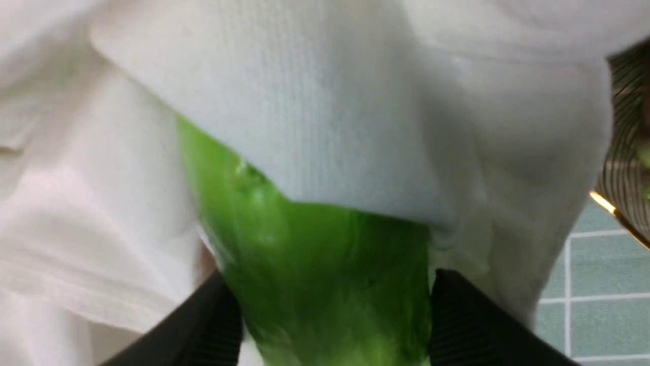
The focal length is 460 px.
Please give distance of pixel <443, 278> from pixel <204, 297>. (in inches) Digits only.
2.1
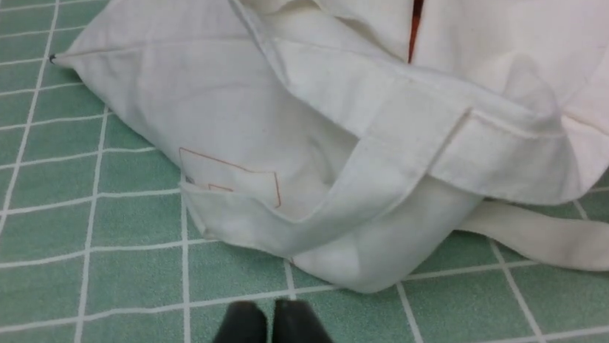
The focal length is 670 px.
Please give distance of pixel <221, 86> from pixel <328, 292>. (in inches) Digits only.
4.1
